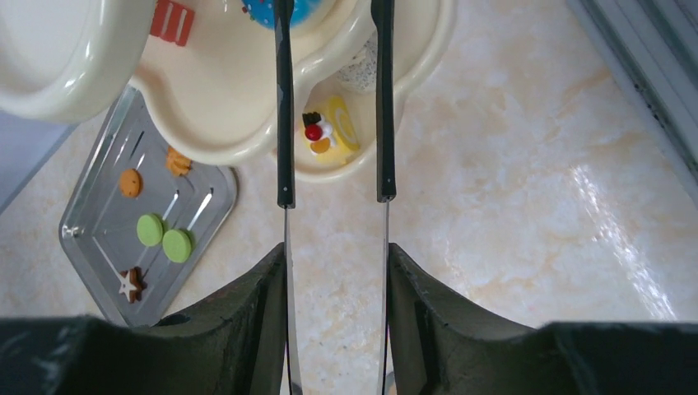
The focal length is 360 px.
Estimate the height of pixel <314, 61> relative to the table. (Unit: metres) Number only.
0.137
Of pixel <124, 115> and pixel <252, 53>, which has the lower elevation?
pixel <124, 115>
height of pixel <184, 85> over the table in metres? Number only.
0.135
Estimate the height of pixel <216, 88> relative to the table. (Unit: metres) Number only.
0.132
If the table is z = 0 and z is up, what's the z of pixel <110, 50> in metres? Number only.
0.241
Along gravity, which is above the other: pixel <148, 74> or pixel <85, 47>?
pixel <85, 47>
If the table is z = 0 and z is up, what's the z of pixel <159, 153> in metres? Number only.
0.000
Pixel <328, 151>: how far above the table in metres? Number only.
0.047
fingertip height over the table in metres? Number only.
0.191
